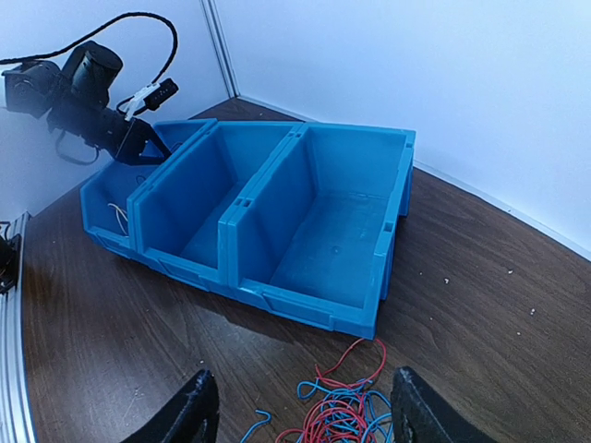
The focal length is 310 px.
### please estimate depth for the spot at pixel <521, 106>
From where the picture was taken, the spot at pixel <521, 106> is about 12.5 inches away.

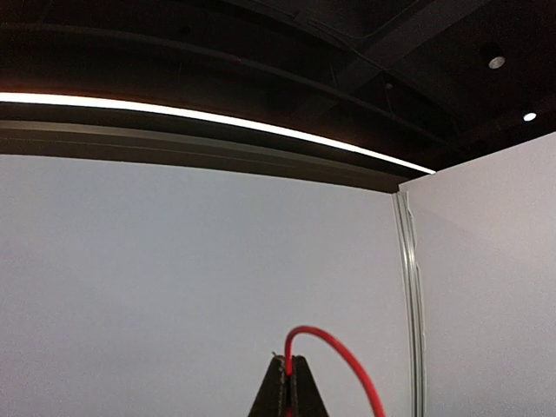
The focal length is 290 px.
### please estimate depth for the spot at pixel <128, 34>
From where the picture was taken, the spot at pixel <128, 34> is about 58.7 inches away.

